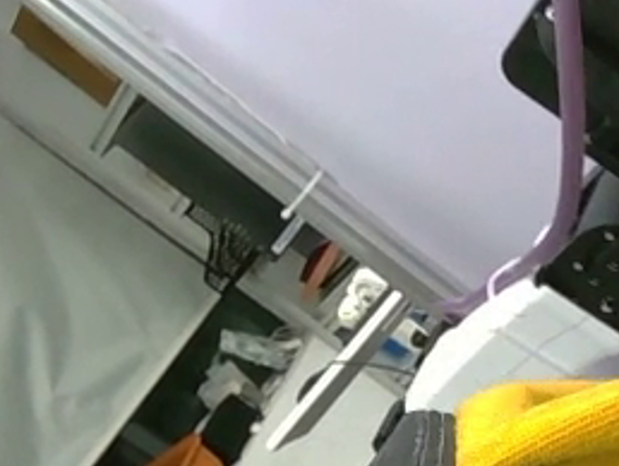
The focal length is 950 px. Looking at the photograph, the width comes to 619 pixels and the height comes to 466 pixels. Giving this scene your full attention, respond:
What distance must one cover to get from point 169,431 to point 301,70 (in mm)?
2682

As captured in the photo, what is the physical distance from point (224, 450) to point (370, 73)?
2557mm

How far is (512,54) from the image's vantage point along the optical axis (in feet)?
1.034

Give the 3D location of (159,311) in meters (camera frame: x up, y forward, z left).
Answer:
(-0.284, 3.413, 0.510)

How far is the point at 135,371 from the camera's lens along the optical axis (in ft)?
10.722

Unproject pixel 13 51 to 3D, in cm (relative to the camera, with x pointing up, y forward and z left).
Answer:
(58.0, 330.6, 94.7)

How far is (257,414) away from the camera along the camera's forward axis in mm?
3242

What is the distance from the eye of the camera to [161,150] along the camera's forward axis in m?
0.961

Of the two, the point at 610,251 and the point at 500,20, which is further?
the point at 500,20

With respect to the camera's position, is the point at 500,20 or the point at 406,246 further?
the point at 406,246

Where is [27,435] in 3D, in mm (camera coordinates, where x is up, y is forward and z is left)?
(-629, 3007, 848)

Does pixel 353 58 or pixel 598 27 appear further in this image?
pixel 353 58

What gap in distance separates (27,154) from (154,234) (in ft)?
1.639

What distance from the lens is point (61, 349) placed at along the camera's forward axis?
3193mm

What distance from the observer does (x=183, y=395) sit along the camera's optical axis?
10.983ft

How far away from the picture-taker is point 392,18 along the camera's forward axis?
2.267 ft

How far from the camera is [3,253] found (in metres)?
3.257

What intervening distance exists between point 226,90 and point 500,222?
244 millimetres

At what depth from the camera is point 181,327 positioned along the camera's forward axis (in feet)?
11.217

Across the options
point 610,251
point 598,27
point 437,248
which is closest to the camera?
point 598,27

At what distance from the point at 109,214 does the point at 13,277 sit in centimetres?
41.5

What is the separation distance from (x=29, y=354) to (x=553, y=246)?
2.955 metres

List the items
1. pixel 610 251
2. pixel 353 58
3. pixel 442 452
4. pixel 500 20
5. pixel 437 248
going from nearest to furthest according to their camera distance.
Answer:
pixel 442 452
pixel 610 251
pixel 500 20
pixel 353 58
pixel 437 248
